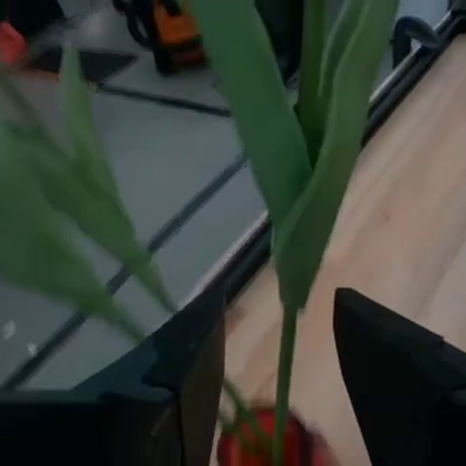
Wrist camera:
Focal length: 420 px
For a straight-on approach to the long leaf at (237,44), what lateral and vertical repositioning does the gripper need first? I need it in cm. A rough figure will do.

left: 1 cm / up: 6 cm

